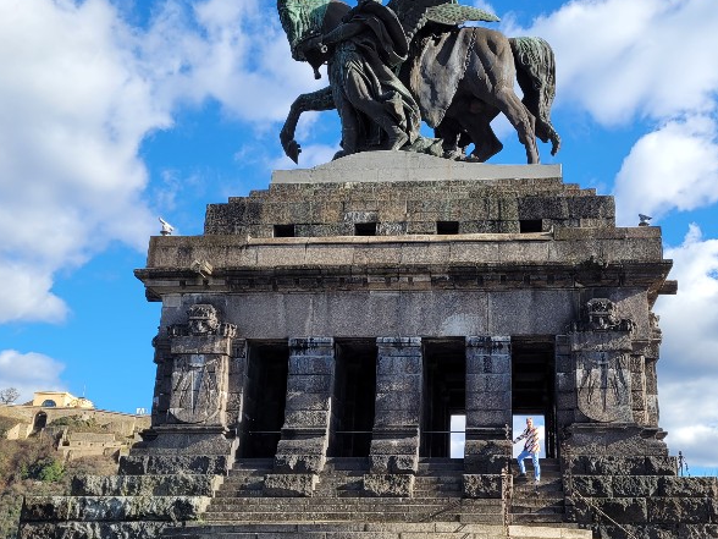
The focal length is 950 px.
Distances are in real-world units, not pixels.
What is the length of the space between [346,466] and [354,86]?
9.16 meters

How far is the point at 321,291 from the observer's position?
18446 millimetres

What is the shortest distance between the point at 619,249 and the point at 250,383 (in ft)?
24.9

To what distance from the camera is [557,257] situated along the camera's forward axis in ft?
58.8

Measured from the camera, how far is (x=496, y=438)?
1680 centimetres

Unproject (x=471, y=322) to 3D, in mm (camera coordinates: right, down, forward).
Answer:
(2119, 984, 17725)

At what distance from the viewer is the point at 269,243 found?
19.2m

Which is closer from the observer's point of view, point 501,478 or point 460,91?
point 501,478

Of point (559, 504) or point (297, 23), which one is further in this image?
point (297, 23)

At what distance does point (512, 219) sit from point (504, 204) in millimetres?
409

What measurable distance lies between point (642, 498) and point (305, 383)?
20.9ft

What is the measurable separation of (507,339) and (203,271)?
19.6 feet

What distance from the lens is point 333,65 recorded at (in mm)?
22678

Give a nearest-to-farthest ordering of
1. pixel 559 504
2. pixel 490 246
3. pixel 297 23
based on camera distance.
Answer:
1. pixel 559 504
2. pixel 490 246
3. pixel 297 23

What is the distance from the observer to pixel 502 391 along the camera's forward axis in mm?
17095

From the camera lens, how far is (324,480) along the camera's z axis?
54.4ft

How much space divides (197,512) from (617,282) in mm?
8547

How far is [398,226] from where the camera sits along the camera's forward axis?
1941cm

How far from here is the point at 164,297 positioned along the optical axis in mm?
19016

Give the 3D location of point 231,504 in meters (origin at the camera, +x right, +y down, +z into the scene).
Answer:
(-2.15, 3.95, 16.02)

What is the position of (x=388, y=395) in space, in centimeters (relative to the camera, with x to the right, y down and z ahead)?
(55, 232, 1749)

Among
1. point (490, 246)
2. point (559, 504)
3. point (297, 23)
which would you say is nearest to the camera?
point (559, 504)
